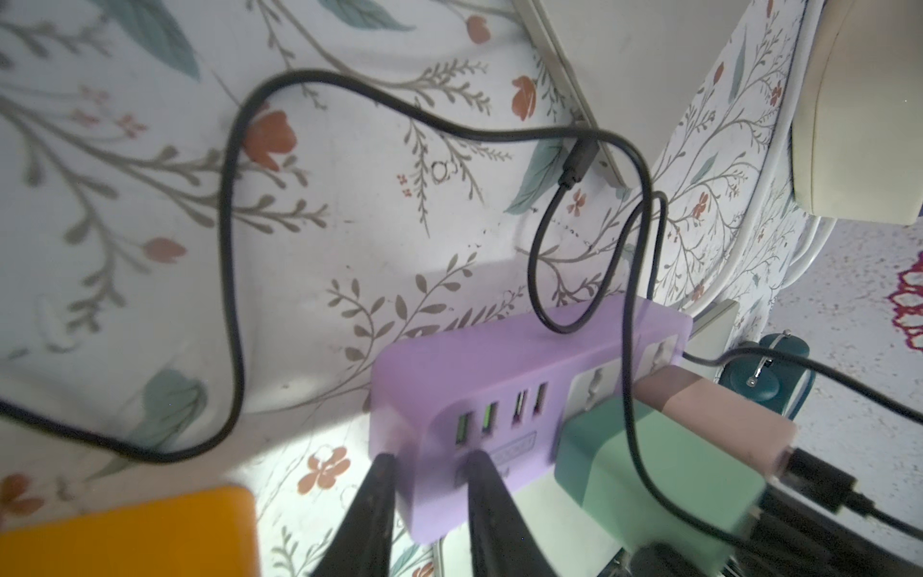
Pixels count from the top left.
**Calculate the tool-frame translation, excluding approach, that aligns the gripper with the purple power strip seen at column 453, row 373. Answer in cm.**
0.4 centimetres to the right, 2.7 centimetres up

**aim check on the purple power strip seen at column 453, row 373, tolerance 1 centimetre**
Nope

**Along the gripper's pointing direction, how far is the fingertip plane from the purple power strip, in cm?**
About 0.8 centimetres

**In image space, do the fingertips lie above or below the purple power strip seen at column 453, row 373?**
Below

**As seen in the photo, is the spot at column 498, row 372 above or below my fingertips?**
Above

